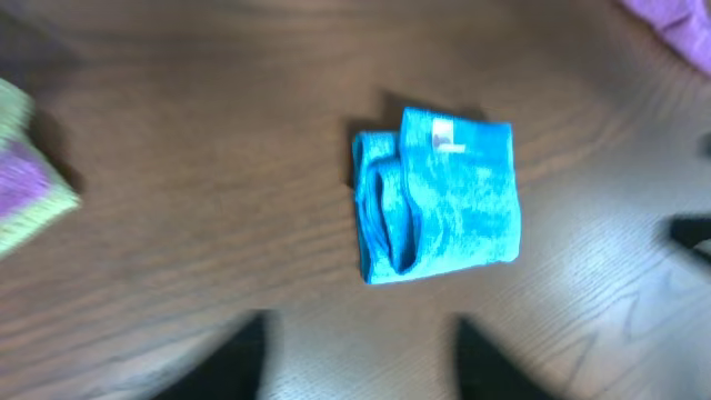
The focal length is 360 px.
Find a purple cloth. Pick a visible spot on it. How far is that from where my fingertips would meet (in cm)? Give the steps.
Where the fingertips would meet: at (354, 328), depth ≈ 9.5 cm
Purple cloth: at (23, 176), depth ≈ 18.5 cm
Ahead = object depth - fingertip depth = 18.5 - 9.5 = 9.0 cm
Right of the fingertips ≈ -17.2 cm
Down from the fingertips ≈ -4.6 cm
Straight-line distance = √(ahead² + right² + down²) = √(9.0² + (-17.2)² + (-4.6)²) = 19.9 cm
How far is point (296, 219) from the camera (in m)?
0.278
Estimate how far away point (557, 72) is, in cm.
40.7
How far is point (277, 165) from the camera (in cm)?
27.6
